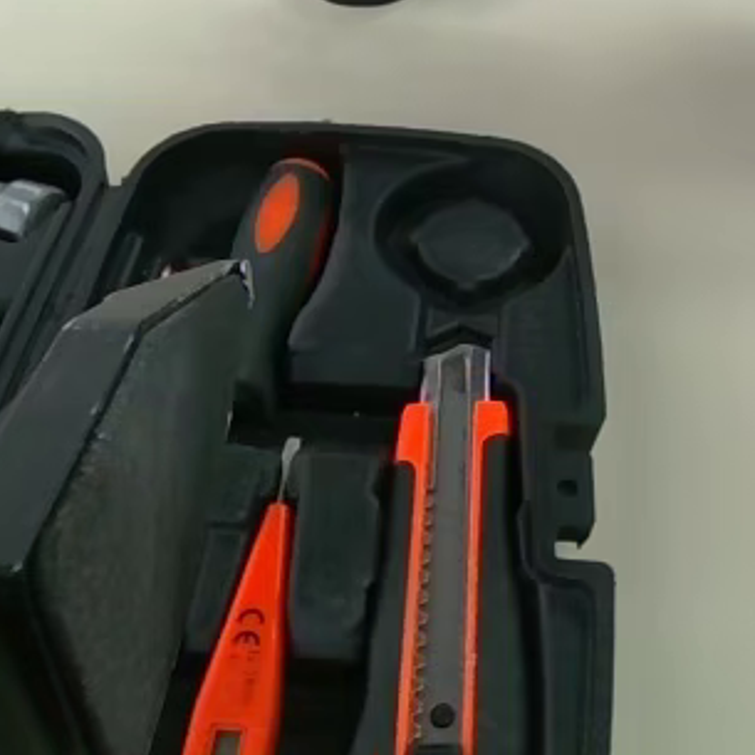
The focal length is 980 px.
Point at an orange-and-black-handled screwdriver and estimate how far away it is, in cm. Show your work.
Pixel: (231, 748)
Endpoints: (210, 656), (282, 674)
Apparent span = sqrt((282 - 210)^2 + (674 - 656)^2) = 74 px
True span: about 1.6 cm
Distance = focal length * true span / apparent span = 980 * 1.6 / 74 = 21.2 cm
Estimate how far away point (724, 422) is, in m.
0.275
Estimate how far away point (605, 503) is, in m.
0.258
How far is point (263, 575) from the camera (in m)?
0.223
